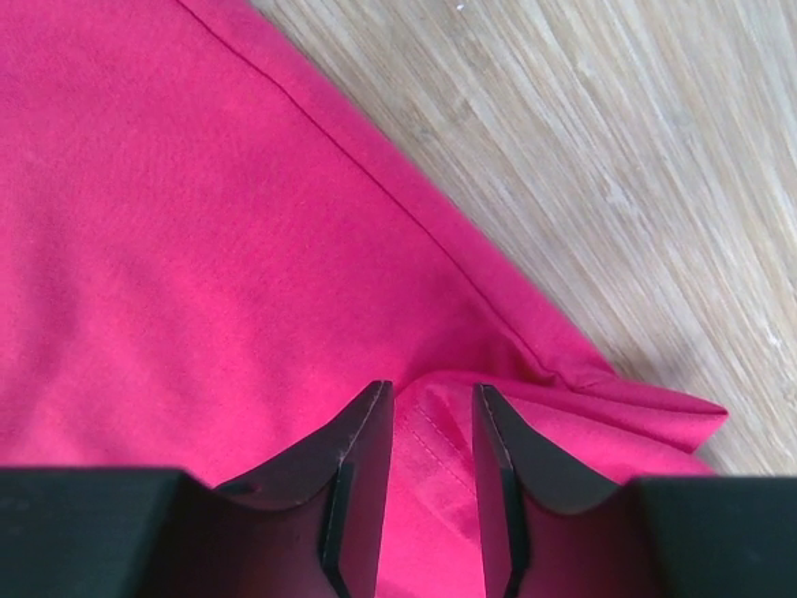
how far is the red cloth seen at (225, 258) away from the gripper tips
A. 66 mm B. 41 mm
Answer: A.
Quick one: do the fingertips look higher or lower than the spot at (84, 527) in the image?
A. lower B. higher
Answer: B.
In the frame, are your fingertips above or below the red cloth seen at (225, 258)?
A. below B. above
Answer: A.
